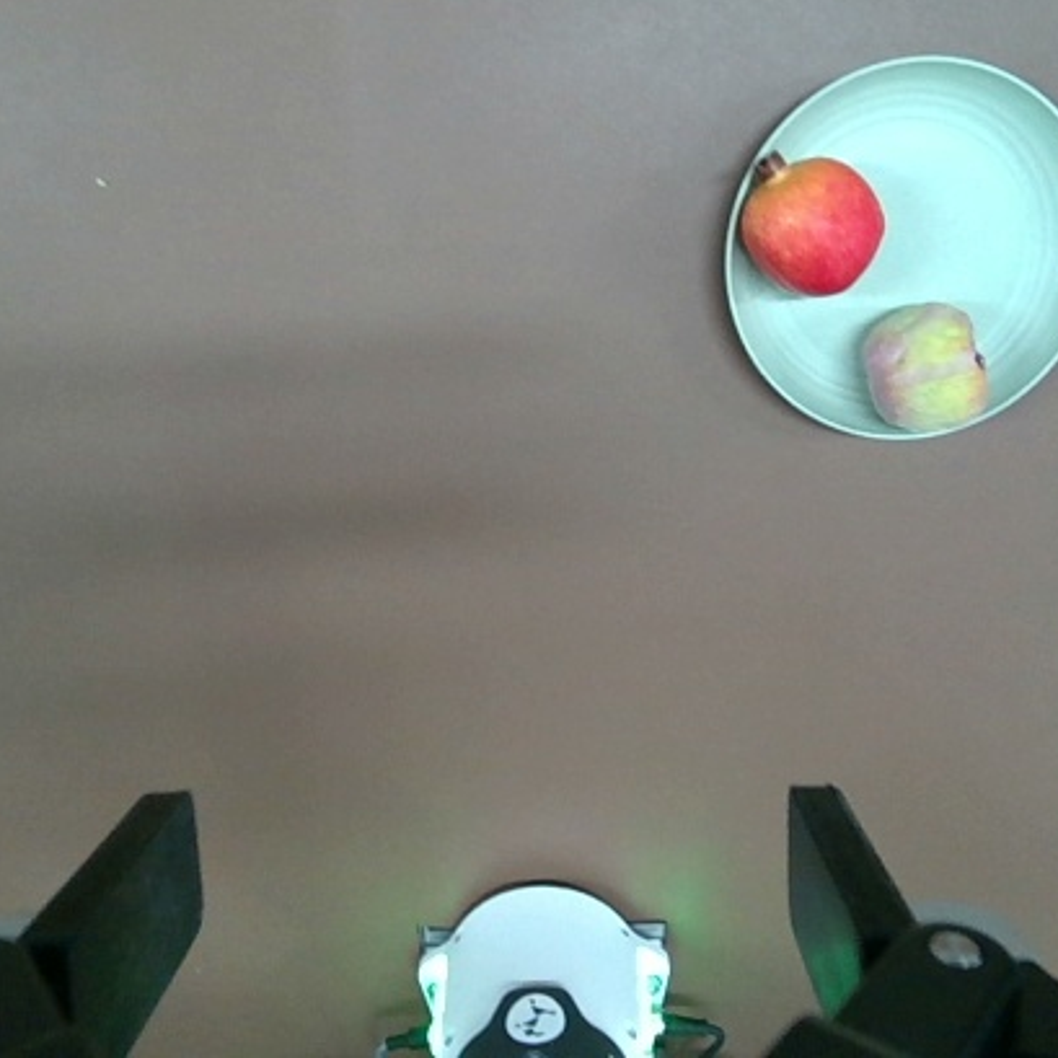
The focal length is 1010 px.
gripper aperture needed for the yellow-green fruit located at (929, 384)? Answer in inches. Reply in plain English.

From the image, the width of the yellow-green fruit located at (929, 384) is estimated at 2.4 inches.

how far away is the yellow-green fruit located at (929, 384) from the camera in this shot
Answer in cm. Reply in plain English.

Seen from the camera, the yellow-green fruit located at (929, 384) lies at a depth of 56.9 centimetres.

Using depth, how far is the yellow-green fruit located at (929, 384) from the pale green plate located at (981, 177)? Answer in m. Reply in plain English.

Measured in 3D, the distance from the yellow-green fruit located at (929, 384) to the pale green plate located at (981, 177) is 0.138 metres.

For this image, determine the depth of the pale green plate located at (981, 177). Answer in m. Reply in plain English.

From the lens, the pale green plate located at (981, 177) is about 0.601 metres away.

